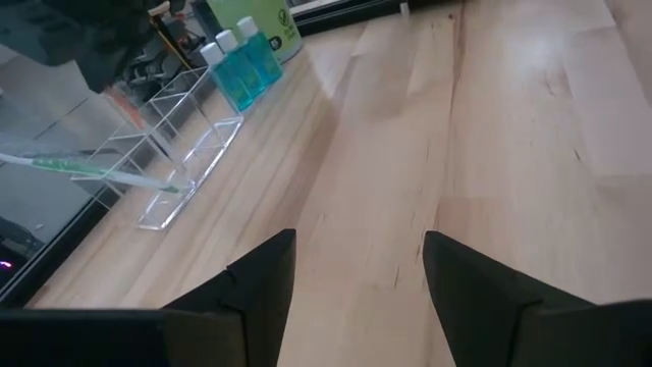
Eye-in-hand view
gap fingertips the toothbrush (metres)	0.312
